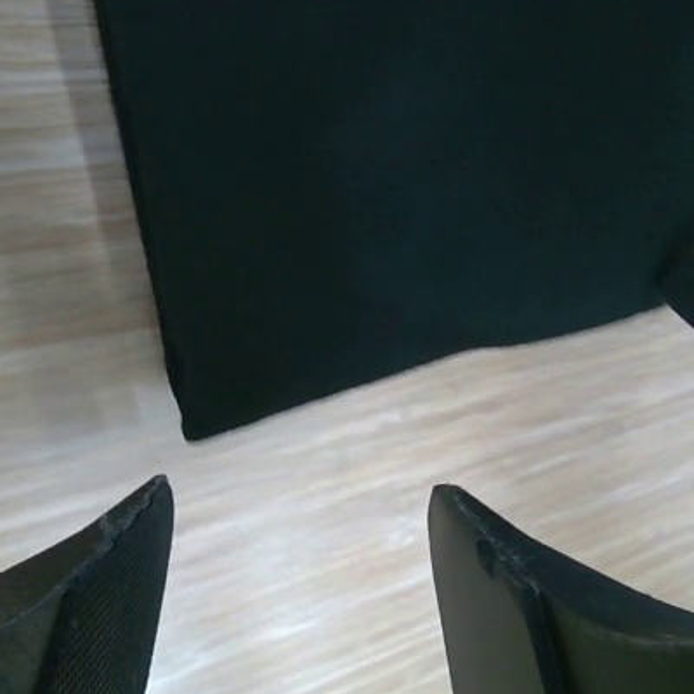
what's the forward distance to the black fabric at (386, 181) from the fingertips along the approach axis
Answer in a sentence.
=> The along-axis distance from the fingertips to the black fabric at (386, 181) works out to 2.4 in.
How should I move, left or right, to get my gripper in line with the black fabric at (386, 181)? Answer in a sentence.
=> From the hand's current position, the black fabric at (386, 181) is to the right.
